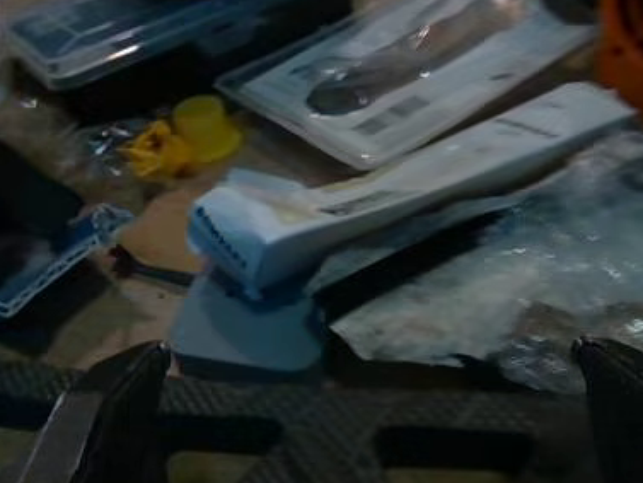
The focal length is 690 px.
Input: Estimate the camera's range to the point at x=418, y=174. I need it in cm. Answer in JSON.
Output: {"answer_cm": 20.2}
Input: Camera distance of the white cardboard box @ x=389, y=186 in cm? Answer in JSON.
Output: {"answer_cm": 20.0}
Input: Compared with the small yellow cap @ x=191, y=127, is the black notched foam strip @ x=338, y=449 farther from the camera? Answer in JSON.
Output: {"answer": false}
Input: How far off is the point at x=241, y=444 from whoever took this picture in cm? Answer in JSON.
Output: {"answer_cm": 16.9}
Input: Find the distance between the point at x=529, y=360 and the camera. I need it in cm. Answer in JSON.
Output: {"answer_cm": 16.9}
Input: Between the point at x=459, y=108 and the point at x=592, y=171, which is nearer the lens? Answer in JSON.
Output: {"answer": "point at x=592, y=171"}
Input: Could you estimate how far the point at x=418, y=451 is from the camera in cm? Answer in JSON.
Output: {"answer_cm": 15.7}
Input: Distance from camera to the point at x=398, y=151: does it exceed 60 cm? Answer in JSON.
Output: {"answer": false}
